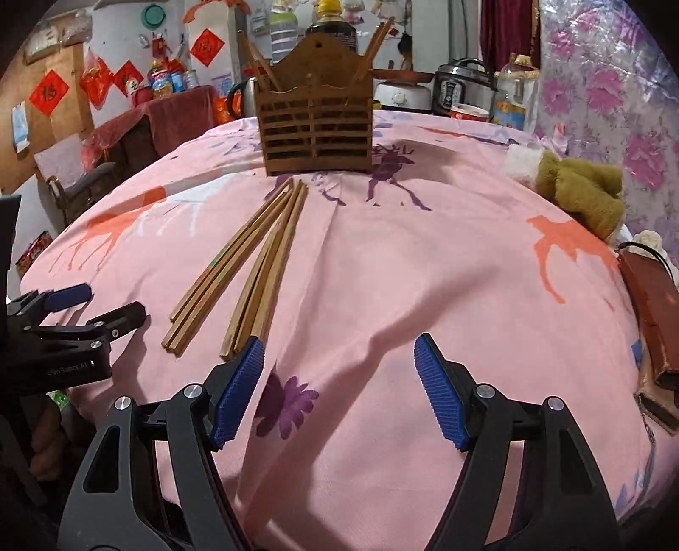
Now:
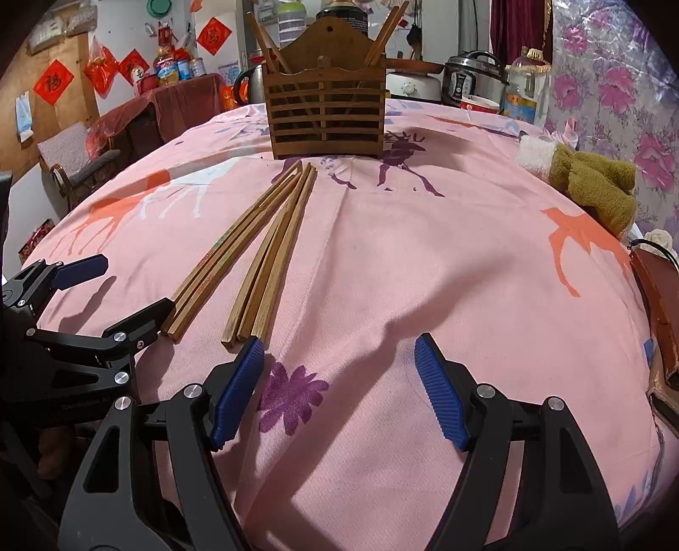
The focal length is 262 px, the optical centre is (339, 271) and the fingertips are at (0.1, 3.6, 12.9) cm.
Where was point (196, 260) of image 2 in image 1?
[193, 279]
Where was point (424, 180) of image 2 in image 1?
[412, 195]
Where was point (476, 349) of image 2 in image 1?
[463, 356]
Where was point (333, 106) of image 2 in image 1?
[323, 123]
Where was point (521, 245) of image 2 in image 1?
[506, 255]
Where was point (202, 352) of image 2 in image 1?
[202, 365]
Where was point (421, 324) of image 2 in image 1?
[407, 335]
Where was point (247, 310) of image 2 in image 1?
[243, 325]
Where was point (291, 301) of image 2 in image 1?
[284, 318]
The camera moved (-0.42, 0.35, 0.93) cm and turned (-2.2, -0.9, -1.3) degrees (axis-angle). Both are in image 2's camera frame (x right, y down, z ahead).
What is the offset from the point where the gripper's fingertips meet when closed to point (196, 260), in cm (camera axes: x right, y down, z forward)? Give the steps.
In image 1: (193, 279)
Lens distortion: too large to triangulate
Depth ~ 17.3 cm
Right of the camera ~ -10.6 cm
Down from the camera ~ -0.8 cm
Offset = (right, down, depth) - fingertips = (-10.6, -0.8, 17.3) - (0.1, 3.6, 12.9) = (-10.7, -4.4, 4.4) cm
Would the fingertips close on that exact spot? no
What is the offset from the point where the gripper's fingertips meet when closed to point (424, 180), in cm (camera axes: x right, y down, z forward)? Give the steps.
In image 1: (412, 195)
Lens distortion: small
Corrected for the turn = (412, 195) rotated by (2.2, 0.9, 1.3) degrees = (419, 185)
Shift in x = 419 - 424 = -5 px, too small to triangulate
Depth ~ 24.5 cm
Right of the camera ~ 8.6 cm
Down from the camera ~ -9.2 cm
Offset = (right, down, depth) - fingertips = (8.6, -9.2, 24.5) - (0.1, 3.6, 12.9) = (8.5, -12.8, 11.6) cm
Would the fingertips close on that exact spot? no
